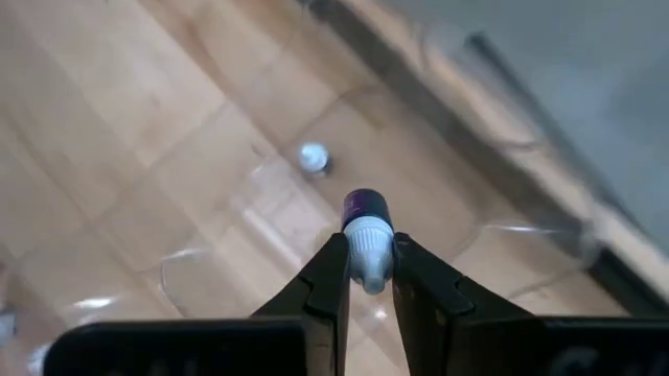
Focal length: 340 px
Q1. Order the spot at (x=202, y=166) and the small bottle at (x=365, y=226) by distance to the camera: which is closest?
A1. That's the small bottle at (x=365, y=226).

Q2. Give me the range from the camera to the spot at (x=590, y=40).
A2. 24.8 centimetres from the camera.

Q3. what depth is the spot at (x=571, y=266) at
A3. It's roughly 23.5 centimetres from the lens.

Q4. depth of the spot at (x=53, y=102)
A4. Estimated at 29.2 centimetres.

